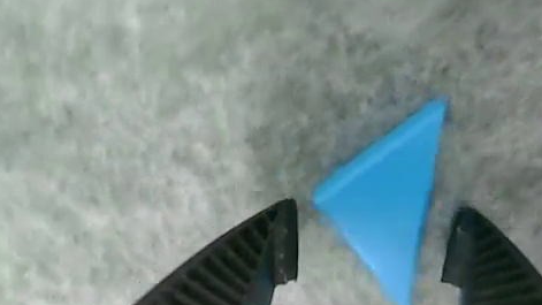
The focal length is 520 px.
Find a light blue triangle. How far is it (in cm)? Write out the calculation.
Position in the image: (386, 199)
Edges: (318, 184), (429, 205)
Apparent size = sqrt((429 - 318)**2 + (205 - 184)**2) = 113 px
Actual size ~ 2.4 cm
Distance = focal length * actual size / apparent size = 520 * 2.4 / 113 = 11.0 cm
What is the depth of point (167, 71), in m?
0.110
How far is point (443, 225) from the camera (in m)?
0.117
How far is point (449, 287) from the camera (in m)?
0.122
